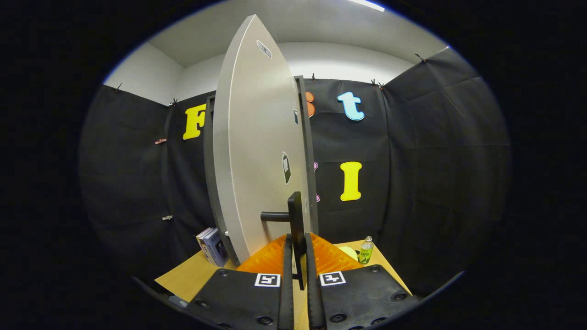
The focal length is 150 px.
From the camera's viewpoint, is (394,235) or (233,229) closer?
(233,229)

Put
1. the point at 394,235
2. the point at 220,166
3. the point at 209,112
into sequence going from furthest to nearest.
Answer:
1. the point at 394,235
2. the point at 209,112
3. the point at 220,166

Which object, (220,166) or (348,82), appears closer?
(220,166)

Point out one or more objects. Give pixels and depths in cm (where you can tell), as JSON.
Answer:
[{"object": "small green-labelled bottle", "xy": [366, 251], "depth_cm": 49.1}, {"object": "black handle", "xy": [296, 220]}, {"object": "wooden table", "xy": [192, 275]}, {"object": "shoe cabinet door", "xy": [257, 151]}]

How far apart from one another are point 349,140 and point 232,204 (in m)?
0.97

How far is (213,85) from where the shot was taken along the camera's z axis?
92.0cm

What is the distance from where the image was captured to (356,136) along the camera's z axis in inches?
36.99

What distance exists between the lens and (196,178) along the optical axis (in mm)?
902

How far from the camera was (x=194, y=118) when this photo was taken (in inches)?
34.61

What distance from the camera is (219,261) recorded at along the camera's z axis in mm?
597

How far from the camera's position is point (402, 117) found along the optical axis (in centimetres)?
78.5

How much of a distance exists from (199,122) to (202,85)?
481mm

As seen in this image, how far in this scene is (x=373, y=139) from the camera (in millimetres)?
942

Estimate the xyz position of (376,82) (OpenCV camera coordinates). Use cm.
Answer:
(67.9, -87.0, 93.3)

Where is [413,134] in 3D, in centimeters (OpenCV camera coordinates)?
(73.6, -26.2, 71.7)

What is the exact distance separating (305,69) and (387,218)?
1.49 m

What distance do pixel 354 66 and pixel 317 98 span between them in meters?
0.60

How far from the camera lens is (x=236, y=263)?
0.52m
